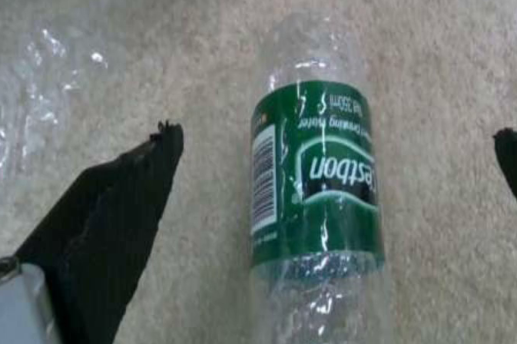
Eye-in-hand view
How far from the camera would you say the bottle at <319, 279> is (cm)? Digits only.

13.3

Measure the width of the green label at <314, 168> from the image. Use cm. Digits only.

5.1

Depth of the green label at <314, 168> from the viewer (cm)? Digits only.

14.1

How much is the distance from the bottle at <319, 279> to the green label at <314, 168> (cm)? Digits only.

3.0

